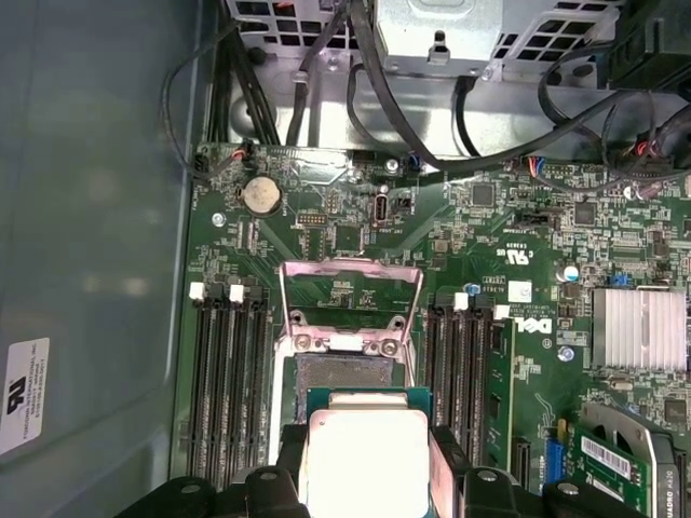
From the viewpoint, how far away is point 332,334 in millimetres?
226

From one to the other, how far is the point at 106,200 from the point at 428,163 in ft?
0.490

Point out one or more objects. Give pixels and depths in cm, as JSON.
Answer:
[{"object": "socket", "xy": [351, 378], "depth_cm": 22.9}, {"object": "motherboard", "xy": [346, 231], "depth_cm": 23.8}]

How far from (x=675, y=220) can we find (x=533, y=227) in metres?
0.082

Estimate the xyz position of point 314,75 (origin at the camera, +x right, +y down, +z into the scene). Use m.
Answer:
(-0.017, -0.114, 0.259)

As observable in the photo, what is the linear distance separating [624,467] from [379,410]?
109 millimetres

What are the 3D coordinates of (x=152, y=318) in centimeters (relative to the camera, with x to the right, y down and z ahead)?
(-9.2, 2.7, 20.5)

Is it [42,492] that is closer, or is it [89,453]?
[42,492]

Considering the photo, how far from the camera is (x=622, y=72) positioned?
0.186 metres

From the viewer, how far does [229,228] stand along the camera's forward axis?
23.8cm

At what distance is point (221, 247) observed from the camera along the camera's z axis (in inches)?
9.33

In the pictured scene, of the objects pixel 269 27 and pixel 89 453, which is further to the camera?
pixel 269 27

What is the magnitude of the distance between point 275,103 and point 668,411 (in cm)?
28.4

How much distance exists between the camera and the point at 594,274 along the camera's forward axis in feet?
0.777

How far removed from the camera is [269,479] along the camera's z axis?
10.3 centimetres

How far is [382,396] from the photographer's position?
0.515 ft

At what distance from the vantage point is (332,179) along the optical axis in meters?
0.240

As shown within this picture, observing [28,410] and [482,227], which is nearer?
[28,410]
